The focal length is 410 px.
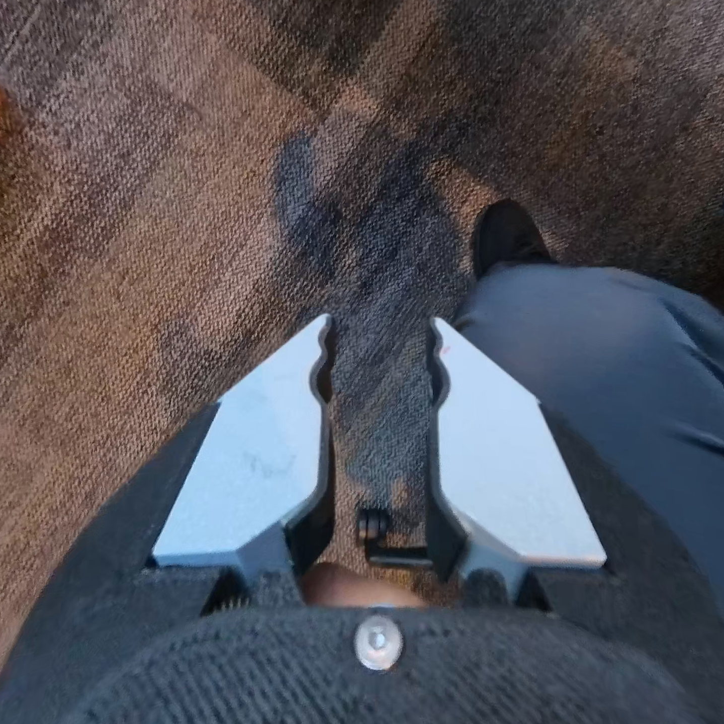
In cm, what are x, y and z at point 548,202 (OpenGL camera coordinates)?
(32.2, 27.4, -67.6)

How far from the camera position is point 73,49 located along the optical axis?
2.011 ft

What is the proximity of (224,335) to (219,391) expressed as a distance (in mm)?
93

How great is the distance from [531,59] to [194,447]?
32.64 inches

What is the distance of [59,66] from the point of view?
24.21 inches

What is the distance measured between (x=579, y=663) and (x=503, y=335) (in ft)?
0.84

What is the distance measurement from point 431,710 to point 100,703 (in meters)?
0.04

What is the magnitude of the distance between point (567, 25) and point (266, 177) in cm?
55.7

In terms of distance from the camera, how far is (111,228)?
0.64m

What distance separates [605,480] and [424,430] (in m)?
0.65

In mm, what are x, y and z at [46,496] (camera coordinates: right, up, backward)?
(-502, -215, -680)

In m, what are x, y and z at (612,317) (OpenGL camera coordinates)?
(0.168, 0.030, -0.260)

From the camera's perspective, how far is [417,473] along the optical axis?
0.71 meters

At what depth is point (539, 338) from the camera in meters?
0.27

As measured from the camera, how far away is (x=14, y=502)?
0.68m

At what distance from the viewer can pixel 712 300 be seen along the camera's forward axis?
0.71 metres

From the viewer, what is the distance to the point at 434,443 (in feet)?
0.27

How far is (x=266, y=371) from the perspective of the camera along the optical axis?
10.5 centimetres
